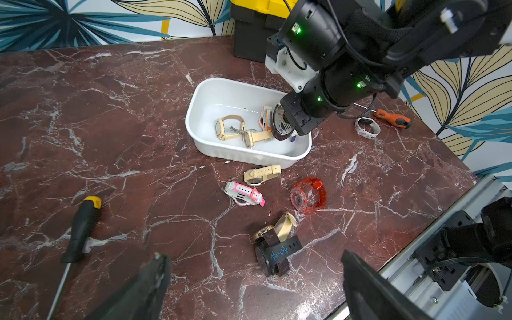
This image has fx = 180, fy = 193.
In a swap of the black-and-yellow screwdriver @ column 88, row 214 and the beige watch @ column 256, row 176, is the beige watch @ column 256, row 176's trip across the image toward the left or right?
left
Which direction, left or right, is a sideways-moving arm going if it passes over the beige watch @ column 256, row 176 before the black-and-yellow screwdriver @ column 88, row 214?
left
